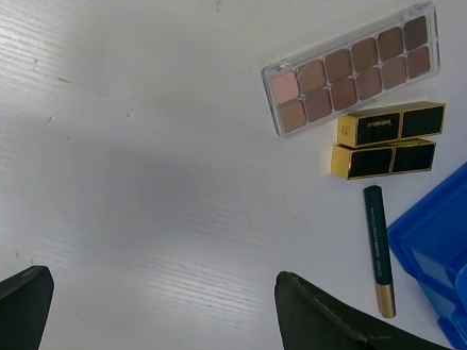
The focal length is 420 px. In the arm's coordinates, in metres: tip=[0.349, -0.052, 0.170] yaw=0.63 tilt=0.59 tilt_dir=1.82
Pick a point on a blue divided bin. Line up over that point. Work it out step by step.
Blue divided bin: pixel (465, 221)
Where the gripper would land: (116, 182)
Error right in the picture ~ 0.258 m
Error up in the picture ~ -0.032 m
Picture right, in the arm's axes = (cos(yaw), sin(yaw)) = (cos(0.63), sin(0.63)) = (0.808, 0.589)
Picture up, in the arm's axes = (-sin(yaw), cos(yaw)) = (-0.589, 0.808)
Move = error right * picture right + error up * picture up = 0.258 * (0.808, 0.589) + (-0.032) * (-0.589, 0.808) = (0.227, 0.126) m
Target = tip + move = (0.349, -0.052) + (0.227, 0.126) = (0.576, 0.074) m
Length of the move = sqrt(0.227**2 + 0.126**2) = 0.260 m
Lined up before moving (within 0.02 m)? 0.260 >= 0.02, so no
